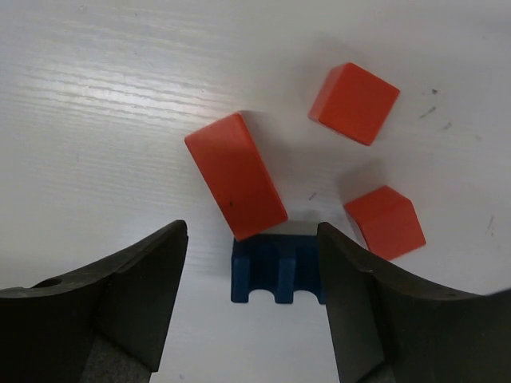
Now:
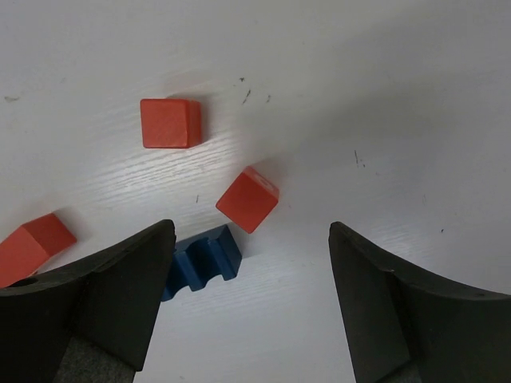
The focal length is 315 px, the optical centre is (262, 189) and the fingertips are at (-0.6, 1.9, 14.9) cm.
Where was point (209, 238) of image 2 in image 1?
[315, 247]
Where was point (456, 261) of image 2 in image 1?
out of view
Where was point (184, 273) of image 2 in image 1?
[279, 280]
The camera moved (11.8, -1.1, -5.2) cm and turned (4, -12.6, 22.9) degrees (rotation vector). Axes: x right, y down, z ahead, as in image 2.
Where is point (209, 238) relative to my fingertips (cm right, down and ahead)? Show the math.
Same point in image 1: (315, 247)
Lens distortion: small
Without the rotation = (315, 247) rotated by (-4, 12.6, -22.9) degrees = (415, 233)
Disparity in x = 415 - 209 = 206 px
Pixels from centre = 415 - 262 = 153 px
Depth = (focal length × move right - pixels from centre × move ahead) / disparity = (315 × 11.8 - 153 × (-5.2)) / 206 = (3717 - (-795.6)) / 206 = 4512.6 / 206 = 21.9 cm
Right of the camera = (x - centre x) × depth / focal length = (209 - 262) × 21.9 / 315 = -3.7 cm
Down from the camera = (y - centre y) × depth / focal length = (238 - 189) × 21.9 / 315 = 3.4 cm
Offset = (right, down, depth) - fingertips = (-3.7, 3.4, 21.9) - (-0.6, 1.9, 14.9) = (-3.1, 1.5, 7.0) cm
Would the fingertips close on that exact spot? no
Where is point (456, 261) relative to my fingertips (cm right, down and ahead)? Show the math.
Same point in image 1: out of view, so can't triangulate
Depth ≈ 22.3 cm
Right of the camera ≈ 13.9 cm
Down from the camera ≈ 5.2 cm
Offset = (right, down, depth) - fingertips = (13.9, 5.2, 22.3) - (-0.6, 1.9, 14.9) = (14.5, 3.3, 7.4) cm
Would the fingertips close on that exact spot? no
